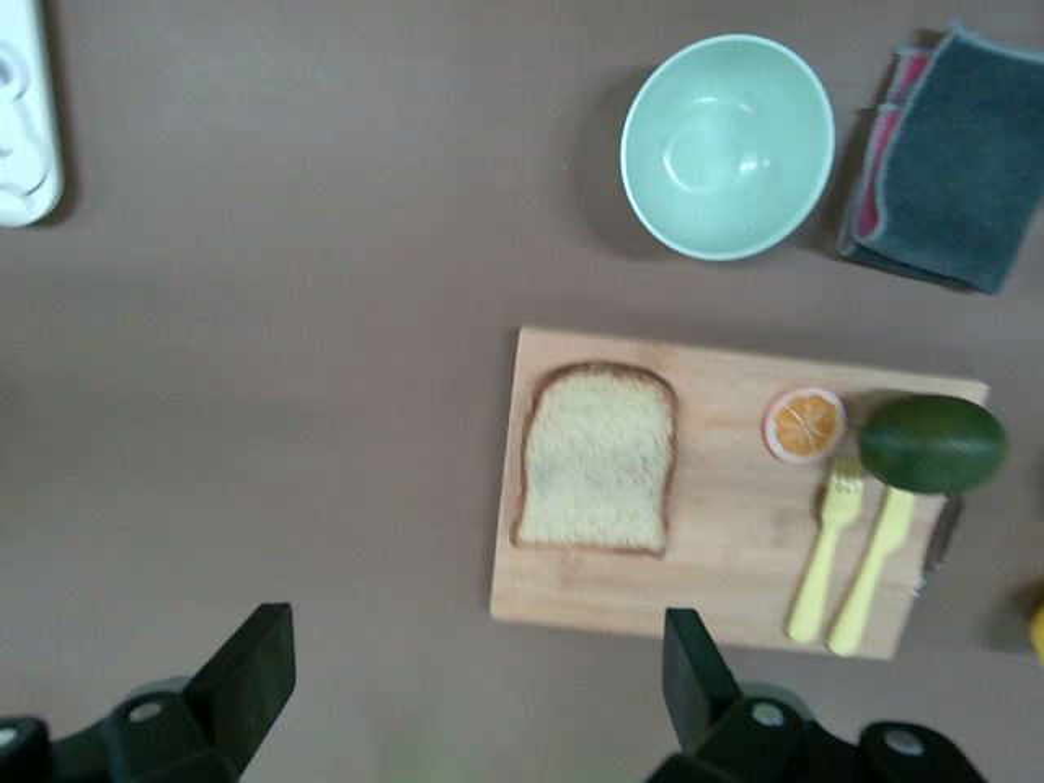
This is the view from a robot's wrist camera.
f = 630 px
quick q: the orange slice seen at (x=803, y=424) or the pale slice seen at (x=599, y=441), which is smaller in real life? the orange slice
To place the cutting board seen at (x=741, y=509) at the horizontal centre of the image, should we move it left or right? left
In the camera view, which way is the pale slice seen at (x=599, y=441) from the orange slice seen at (x=803, y=424): left or right? left
